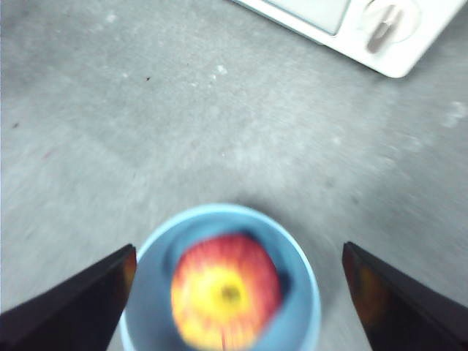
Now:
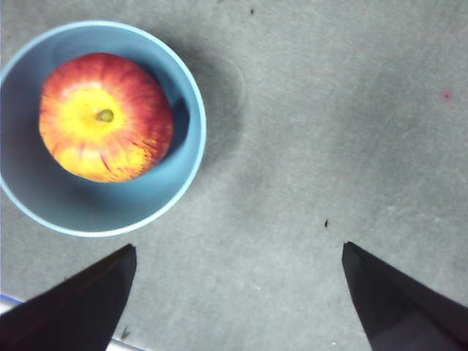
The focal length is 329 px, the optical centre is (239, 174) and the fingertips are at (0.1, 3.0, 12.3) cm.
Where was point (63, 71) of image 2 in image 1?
[192, 256]
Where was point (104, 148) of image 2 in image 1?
[226, 325]
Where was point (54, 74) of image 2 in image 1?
[184, 258]
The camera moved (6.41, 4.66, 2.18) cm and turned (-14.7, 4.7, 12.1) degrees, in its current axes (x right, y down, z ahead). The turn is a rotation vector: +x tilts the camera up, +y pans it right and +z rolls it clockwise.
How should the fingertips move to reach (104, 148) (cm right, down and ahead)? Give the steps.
In image 1: (226, 325)
Lens distortion: small
Without the rotation = (226, 325) rotated by (14.7, -4.7, -12.1) degrees = (222, 235)
Shift in x = 222 - 104 = 118 px
Pixels from centre = 222 - 239 = -17 px
Depth = (focal length * move right - pixels from centre * move ahead) / shift = (329 * 6.41 - (-17) * 2.18) / 118 = (2108.89 - (-37.06)) / 118 = 2145.95 / 118 = 18.2 cm
Right of the camera = (x - centre x) * depth / focal length = (104 - 239) * 18.2 / 329 = -7.5 cm
Down from the camera = (y - centre y) * depth / focal length = (148 - 174) * 18.2 / 329 = -1.4 cm
Offset = (right, down, depth) - fingertips = (-7.5, -1.4, 18.2) - (0.1, 3.0, 12.3) = (-7.6, -4.4, 5.9) cm
If I closed now, would that point be between the fingertips? no
